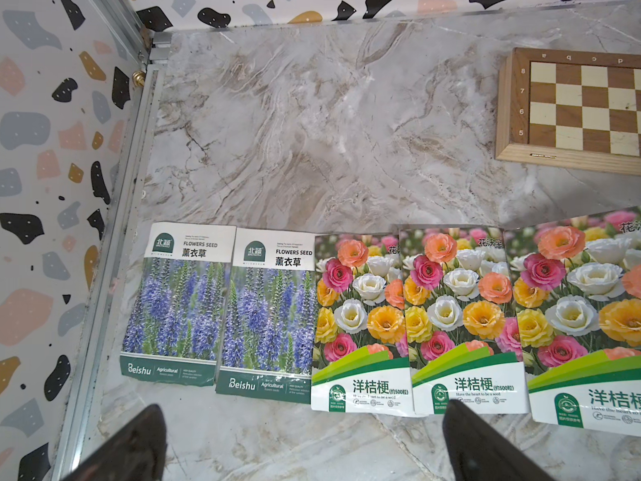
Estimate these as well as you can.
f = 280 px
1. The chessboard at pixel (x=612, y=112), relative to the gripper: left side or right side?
I'm going with right.
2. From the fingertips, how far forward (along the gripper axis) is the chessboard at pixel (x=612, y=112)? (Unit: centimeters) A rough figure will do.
That'd be 27 cm.
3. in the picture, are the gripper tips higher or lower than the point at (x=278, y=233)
The gripper tips are lower in the picture.
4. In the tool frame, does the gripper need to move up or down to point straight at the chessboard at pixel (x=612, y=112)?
It's up in the gripper's frame.
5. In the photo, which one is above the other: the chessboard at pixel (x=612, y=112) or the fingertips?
The chessboard at pixel (x=612, y=112) appears above the fingertips in the photo.
